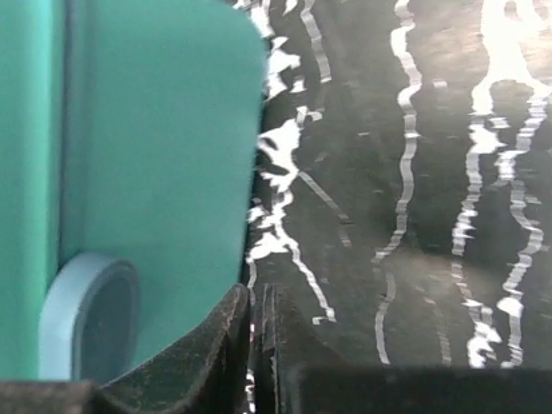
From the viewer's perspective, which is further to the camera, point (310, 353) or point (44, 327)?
point (44, 327)

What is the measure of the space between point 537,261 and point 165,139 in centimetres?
15.2

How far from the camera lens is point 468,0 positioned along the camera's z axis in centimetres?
20.3

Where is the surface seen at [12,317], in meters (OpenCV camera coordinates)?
(-0.065, 0.027, 0.128)

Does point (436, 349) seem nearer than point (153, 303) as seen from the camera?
No

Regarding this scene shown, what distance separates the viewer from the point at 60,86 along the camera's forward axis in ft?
0.42

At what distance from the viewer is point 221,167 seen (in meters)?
0.22

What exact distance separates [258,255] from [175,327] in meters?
0.06

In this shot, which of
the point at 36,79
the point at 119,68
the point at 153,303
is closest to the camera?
the point at 36,79

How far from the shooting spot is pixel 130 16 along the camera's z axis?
0.496 ft

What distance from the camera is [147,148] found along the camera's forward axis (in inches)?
6.66

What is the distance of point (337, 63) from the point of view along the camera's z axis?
0.23m

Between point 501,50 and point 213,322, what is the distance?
159mm

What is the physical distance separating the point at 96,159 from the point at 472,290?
15.9cm

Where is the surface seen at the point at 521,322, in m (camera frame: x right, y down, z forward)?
(0.102, 0.048, 0.214)

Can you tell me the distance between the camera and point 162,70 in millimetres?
168

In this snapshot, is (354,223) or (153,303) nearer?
(153,303)

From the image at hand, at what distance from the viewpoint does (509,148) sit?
0.673ft

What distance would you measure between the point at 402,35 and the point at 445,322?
0.12 m

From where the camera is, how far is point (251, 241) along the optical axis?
260 mm

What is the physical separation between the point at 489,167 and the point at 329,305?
3.74 inches

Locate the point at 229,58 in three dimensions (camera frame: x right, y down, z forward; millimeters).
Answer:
(-18, -57, 207)

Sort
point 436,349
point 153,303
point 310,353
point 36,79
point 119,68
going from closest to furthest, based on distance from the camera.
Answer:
point 310,353, point 36,79, point 119,68, point 153,303, point 436,349
